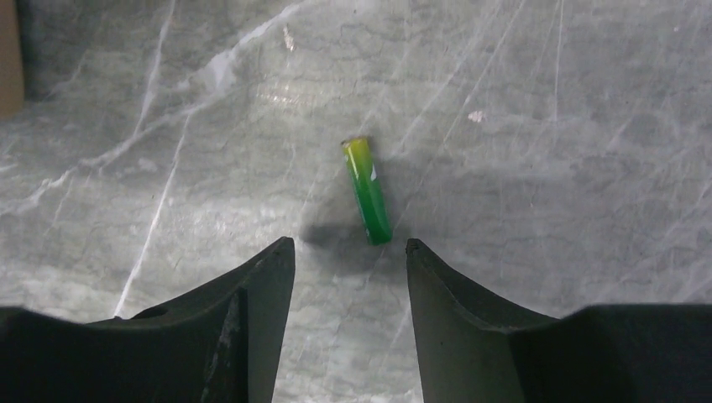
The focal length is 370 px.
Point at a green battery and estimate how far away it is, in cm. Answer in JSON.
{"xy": [357, 151], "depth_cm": 13.9}
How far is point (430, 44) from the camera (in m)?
0.132
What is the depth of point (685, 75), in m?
0.124
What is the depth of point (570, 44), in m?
0.126
